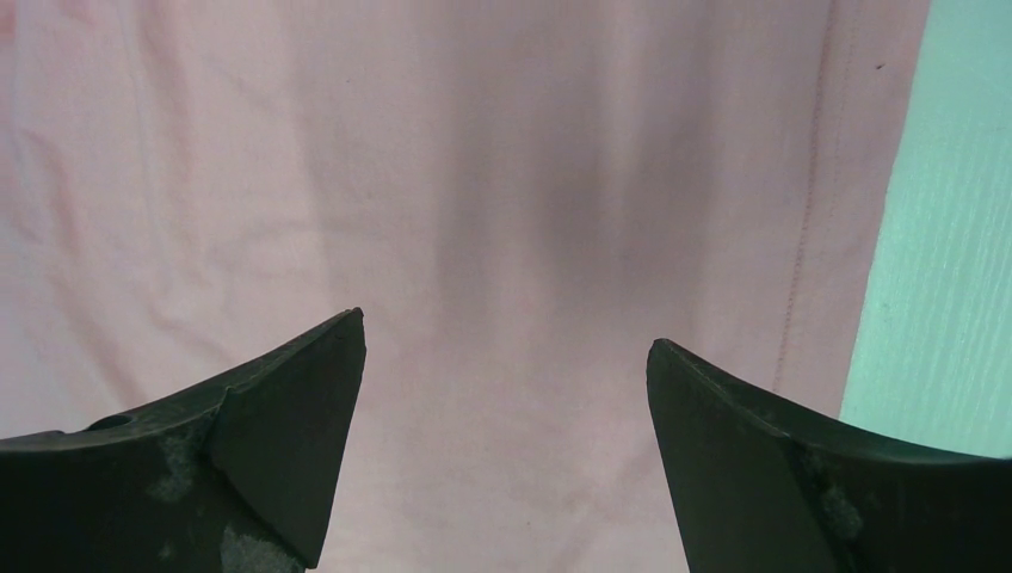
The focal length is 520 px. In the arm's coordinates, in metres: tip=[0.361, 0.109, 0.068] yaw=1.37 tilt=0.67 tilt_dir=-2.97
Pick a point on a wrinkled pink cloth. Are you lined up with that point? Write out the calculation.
Wrinkled pink cloth: pixel (571, 179)
Going straight down, the gripper lands at: (540, 296)
Error right in the picture ≈ 0.010 m
Error up in the picture ≈ 0.045 m
Picture right, in the arm's axes = (cos(yaw), sin(yaw)) = (cos(1.37), sin(1.37)) = (0.199, 0.980)
Picture up, in the arm's axes = (-sin(yaw), cos(yaw)) = (-0.980, 0.199)
Move = error right · picture right + error up · picture up = 0.010 · (0.199, 0.980) + 0.045 · (-0.980, 0.199) = (-0.042, 0.019) m
Goal = tip + move = (0.361, 0.109) + (-0.042, 0.019) = (0.319, 0.128) m
Distance to move = √((-0.042)² + 0.019²) = 0.046 m
Lined up (within 0.02 m)? 0.046 ≥ 0.02, so no
